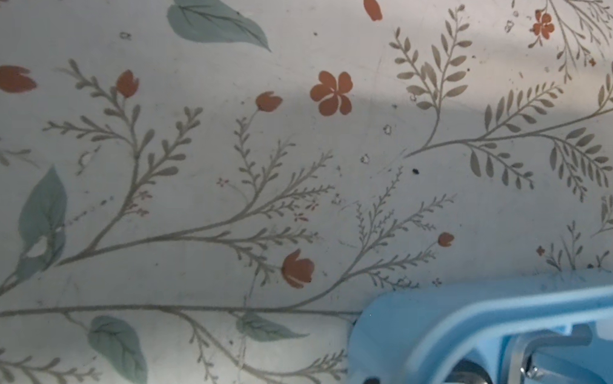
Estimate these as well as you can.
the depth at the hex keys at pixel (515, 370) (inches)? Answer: roughly 5.8 inches
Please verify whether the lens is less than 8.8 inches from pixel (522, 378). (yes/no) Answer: yes
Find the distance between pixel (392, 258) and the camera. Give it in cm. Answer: roughly 15.3 centimetres
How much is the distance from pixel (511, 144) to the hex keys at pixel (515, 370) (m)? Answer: roughly 0.086 metres
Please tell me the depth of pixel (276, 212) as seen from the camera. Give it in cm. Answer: roughly 14.7 centimetres
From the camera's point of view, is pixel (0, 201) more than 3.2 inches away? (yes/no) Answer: yes
